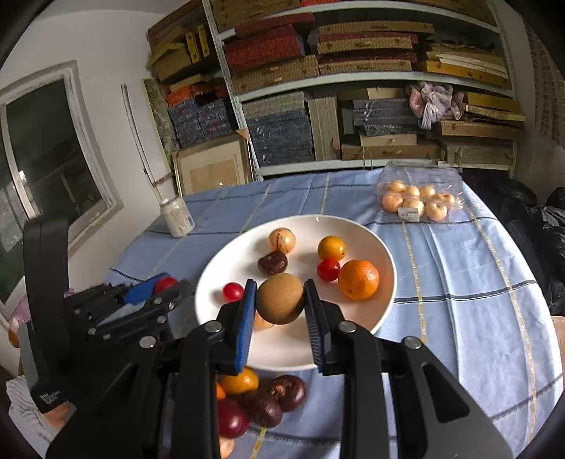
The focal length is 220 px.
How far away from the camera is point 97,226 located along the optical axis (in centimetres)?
99.7

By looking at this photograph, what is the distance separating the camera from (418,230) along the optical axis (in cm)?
31.7

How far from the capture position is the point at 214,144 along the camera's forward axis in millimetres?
1319

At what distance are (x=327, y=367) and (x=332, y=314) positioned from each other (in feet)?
0.089

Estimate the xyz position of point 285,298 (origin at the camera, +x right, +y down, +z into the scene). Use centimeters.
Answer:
(0.3, 3.4, 10.8)

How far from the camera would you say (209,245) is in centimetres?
43.1

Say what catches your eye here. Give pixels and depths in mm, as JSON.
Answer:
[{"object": "small red tomato", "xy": [232, 292], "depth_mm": 265}, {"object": "plate", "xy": [386, 254], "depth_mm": 250}, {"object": "round brown fruit", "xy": [280, 298], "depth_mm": 108}]

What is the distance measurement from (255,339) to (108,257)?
1.340 m

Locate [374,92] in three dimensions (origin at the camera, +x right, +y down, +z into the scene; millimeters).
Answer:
(545, -801, 961)

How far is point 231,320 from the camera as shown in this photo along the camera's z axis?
0.282ft

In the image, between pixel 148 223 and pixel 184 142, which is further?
pixel 184 142

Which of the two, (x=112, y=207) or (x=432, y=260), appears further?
(x=112, y=207)

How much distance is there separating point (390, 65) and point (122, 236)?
1.918 metres

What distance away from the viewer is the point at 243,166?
1328mm

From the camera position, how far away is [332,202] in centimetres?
45.4

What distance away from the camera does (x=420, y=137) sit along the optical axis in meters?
1.016

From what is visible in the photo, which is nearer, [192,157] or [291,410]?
[291,410]

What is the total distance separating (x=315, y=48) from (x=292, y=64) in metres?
0.171
